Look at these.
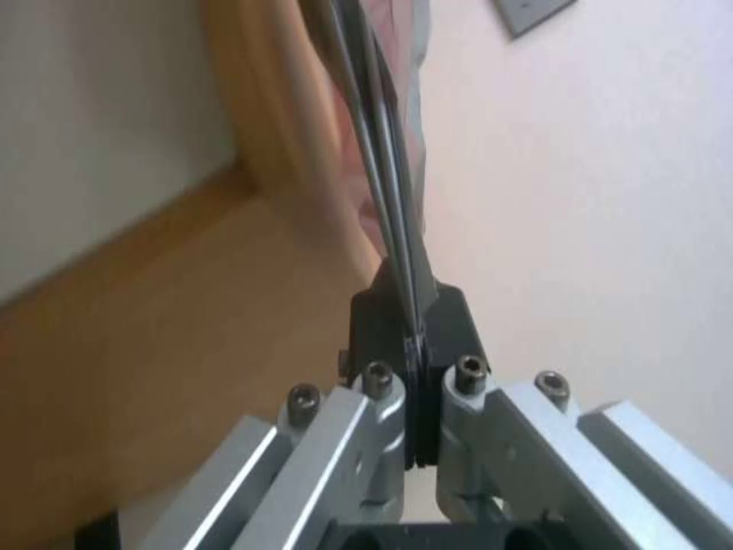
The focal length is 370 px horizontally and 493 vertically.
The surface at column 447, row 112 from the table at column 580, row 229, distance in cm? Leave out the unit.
18.1
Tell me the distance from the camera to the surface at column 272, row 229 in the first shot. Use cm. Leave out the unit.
12.7
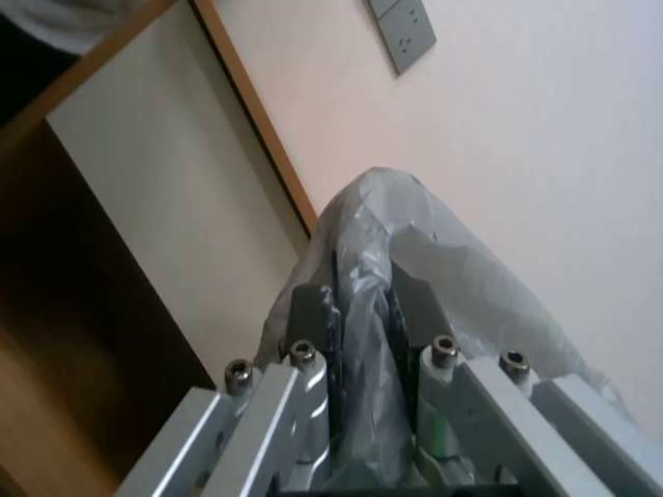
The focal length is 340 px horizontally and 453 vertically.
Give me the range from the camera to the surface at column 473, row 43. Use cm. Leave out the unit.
58.1
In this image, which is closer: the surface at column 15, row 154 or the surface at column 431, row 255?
surface at column 431, row 255
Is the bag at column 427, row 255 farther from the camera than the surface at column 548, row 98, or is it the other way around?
surface at column 548, row 98
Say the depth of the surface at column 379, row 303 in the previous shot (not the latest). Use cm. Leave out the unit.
12.1
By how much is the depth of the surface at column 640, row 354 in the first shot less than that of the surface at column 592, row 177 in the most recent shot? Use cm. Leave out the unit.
27.3
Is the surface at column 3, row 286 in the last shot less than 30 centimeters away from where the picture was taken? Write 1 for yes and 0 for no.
0
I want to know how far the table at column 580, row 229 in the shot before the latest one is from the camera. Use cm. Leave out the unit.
39.3
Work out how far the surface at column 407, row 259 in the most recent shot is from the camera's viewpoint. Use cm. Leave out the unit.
15.0
